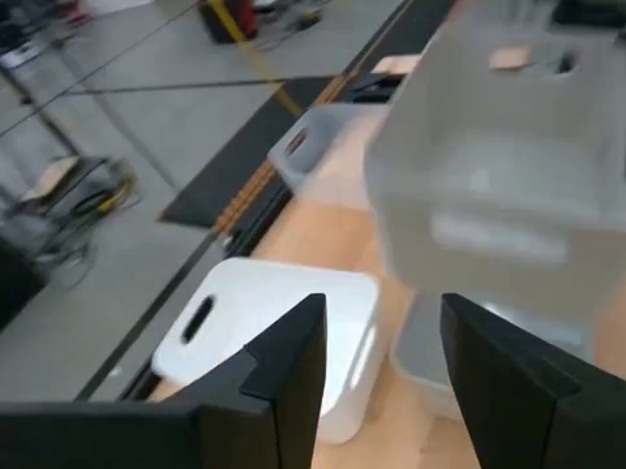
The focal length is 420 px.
front-most of the surface at (x=254, y=85), the surface at (x=168, y=254): the surface at (x=168, y=254)
the surface at (x=67, y=68) z-depth: 4.51m
the surface at (x=243, y=100) depth (from camera): 2.97m
the surface at (x=170, y=142) compared to the surface at (x=526, y=448), nearer: the surface at (x=526, y=448)
